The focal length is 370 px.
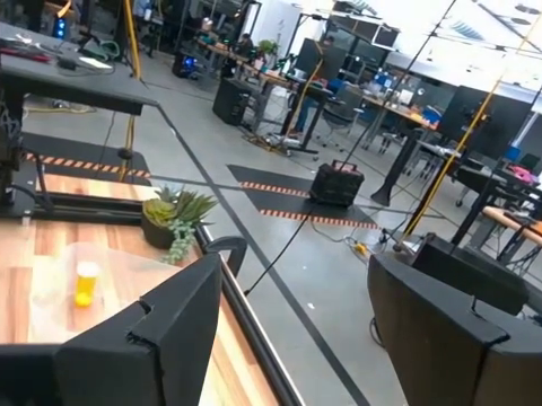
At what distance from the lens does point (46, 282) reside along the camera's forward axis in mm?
532

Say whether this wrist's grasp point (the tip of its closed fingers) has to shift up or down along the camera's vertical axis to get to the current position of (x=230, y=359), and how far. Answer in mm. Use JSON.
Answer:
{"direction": "down", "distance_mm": 209}

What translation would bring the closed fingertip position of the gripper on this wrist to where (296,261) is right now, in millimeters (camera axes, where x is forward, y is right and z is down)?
(2513, 170, 394)

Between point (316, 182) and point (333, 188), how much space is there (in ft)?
0.623

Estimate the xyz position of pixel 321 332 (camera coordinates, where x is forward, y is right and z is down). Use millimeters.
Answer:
(2031, 276, 713)

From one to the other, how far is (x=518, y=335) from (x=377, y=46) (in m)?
5.626

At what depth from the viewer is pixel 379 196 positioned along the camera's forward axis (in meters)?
4.520

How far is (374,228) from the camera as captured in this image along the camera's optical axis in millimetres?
3751

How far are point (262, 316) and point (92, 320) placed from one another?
1.541 meters

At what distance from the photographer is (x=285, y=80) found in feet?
15.334

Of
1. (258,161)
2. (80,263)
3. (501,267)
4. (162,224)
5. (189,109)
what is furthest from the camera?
(189,109)

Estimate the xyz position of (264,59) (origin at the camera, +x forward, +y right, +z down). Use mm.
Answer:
(4987, -88, -1947)

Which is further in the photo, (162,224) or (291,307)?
(291,307)

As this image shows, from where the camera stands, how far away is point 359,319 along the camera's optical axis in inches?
89.39

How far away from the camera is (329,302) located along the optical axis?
231.4 cm

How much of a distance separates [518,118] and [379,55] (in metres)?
2.915

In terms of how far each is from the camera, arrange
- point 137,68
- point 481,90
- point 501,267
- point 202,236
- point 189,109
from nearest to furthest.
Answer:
point 202,236 → point 137,68 → point 501,267 → point 481,90 → point 189,109

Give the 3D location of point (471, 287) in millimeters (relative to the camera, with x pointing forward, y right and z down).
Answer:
(2131, 1154, 485)

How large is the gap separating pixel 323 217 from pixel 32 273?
3.096m

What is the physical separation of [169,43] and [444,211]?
4660 mm

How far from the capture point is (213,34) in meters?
5.424

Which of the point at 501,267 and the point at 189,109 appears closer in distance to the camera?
the point at 501,267

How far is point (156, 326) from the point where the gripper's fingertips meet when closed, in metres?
0.054

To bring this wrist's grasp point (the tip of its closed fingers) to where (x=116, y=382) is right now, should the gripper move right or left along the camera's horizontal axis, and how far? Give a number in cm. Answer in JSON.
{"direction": "left", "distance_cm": 2.8}

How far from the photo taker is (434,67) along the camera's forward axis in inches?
194.24

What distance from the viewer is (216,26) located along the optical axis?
541.7cm

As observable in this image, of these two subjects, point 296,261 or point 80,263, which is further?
point 296,261
